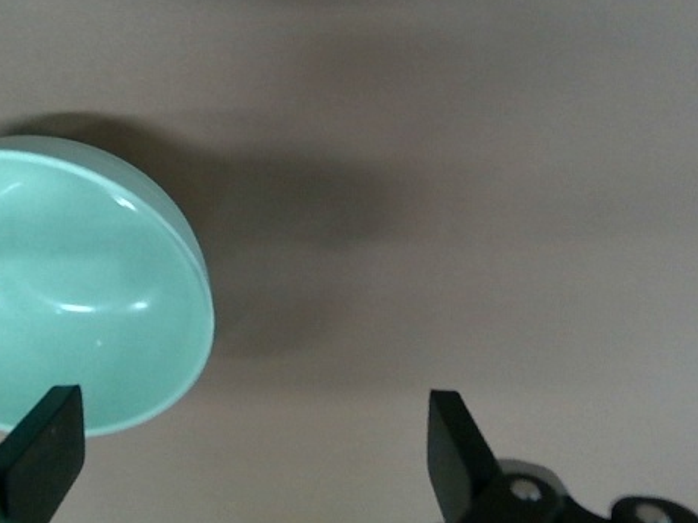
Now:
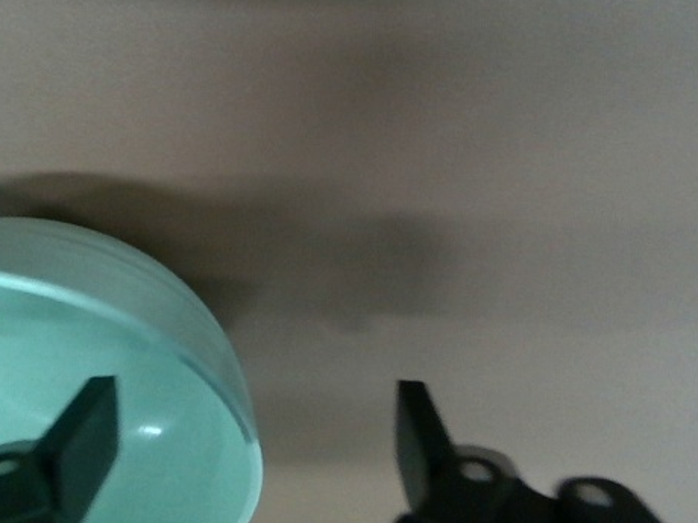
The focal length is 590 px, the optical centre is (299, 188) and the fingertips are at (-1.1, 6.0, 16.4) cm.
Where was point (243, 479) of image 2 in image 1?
[202, 339]
